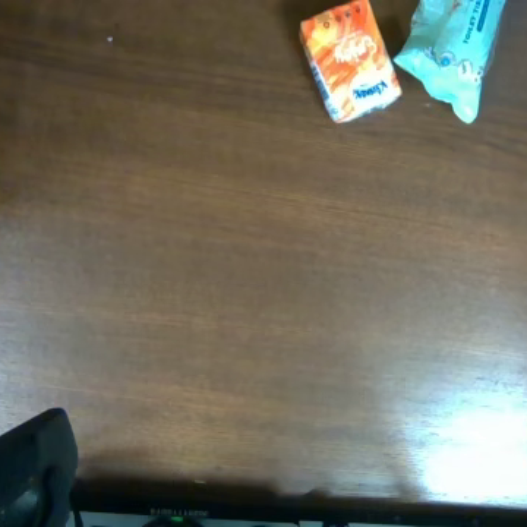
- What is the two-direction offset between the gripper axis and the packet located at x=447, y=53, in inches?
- You'd move 3.8 in right and 2.3 in up.
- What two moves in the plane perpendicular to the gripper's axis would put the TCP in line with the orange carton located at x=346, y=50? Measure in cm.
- It's 2.4 cm right and 6.0 cm up.
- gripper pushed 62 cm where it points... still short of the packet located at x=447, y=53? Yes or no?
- no
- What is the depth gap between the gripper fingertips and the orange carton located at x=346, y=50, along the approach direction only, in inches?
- Roughly 12.0 in ahead of the tips.
